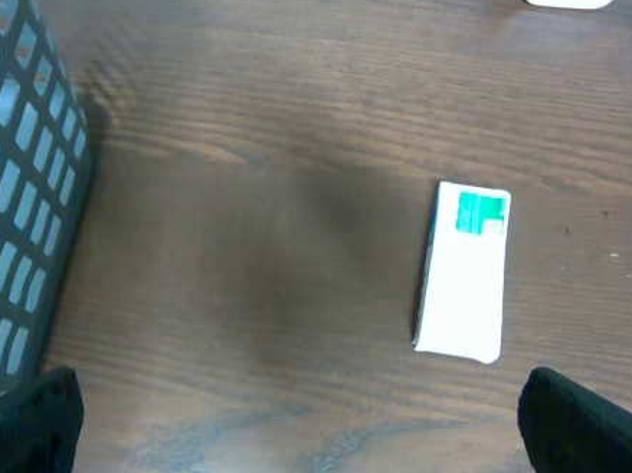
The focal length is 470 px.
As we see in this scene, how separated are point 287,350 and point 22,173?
0.192 m

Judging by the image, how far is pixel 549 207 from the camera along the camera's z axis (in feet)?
1.226

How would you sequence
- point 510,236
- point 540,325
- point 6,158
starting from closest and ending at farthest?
1. point 6,158
2. point 540,325
3. point 510,236

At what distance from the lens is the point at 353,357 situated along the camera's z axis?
320 millimetres

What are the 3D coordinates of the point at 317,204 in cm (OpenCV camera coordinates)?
(0.1, -2.5, 36.2)

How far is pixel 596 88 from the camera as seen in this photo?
422 millimetres

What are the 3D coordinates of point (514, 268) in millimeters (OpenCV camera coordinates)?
(147, 23, 352)

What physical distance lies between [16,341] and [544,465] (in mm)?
278

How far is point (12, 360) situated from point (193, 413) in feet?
0.366

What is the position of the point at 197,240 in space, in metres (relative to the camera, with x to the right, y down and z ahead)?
(-0.088, 0.003, 0.344)

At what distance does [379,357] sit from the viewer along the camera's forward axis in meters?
0.322

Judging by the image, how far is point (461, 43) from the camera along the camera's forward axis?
433mm

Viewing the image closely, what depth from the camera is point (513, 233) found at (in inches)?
14.30

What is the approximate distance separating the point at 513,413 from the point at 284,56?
0.336m

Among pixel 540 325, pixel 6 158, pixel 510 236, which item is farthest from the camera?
pixel 510 236

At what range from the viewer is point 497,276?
0.316 meters

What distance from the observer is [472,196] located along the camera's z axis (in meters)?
0.340

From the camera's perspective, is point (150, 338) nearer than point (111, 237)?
Yes

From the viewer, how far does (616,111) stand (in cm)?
41.4

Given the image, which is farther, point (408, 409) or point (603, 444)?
point (408, 409)

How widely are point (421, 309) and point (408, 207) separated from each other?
0.085 meters

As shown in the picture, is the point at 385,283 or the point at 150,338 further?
the point at 385,283
